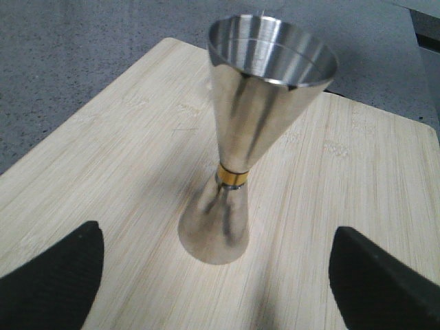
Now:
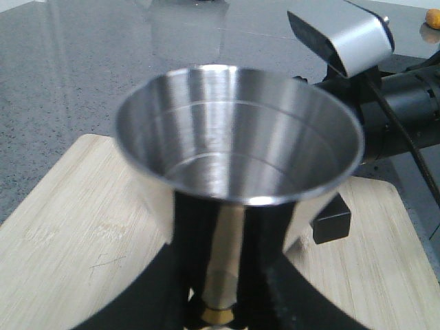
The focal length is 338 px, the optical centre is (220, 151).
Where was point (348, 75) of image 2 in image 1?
moved
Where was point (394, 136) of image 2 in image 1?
moved
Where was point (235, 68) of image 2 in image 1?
moved
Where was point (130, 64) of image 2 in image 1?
out of view
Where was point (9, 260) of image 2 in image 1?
[112, 111]
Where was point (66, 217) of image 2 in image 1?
[153, 93]
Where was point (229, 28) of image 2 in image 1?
out of view
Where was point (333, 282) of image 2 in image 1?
[363, 183]
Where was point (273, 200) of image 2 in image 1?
moved
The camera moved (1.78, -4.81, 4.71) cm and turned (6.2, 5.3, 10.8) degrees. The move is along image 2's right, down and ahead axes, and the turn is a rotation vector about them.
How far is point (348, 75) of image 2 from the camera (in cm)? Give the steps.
In image 1: it moved, so can't triangulate
Depth by eye: about 19.0 cm
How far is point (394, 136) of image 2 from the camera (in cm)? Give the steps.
In image 1: it moved, so can't triangulate
Depth by eye: about 22.4 cm
